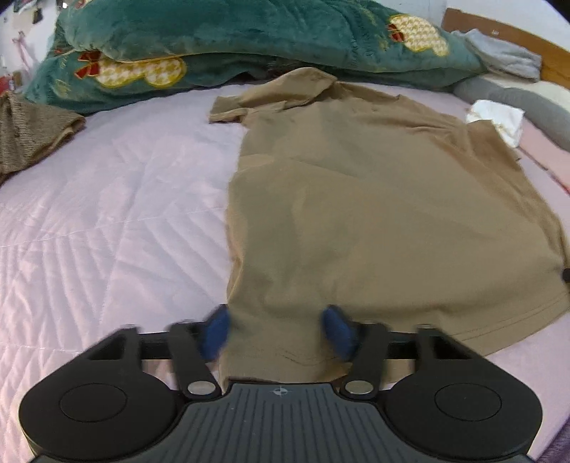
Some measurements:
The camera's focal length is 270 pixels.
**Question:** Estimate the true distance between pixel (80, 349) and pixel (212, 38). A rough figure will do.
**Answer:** Just about 593 millimeters.

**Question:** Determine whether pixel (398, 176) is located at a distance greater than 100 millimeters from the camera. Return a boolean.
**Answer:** True

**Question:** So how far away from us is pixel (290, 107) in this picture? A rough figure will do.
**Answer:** About 416 millimeters from the camera.

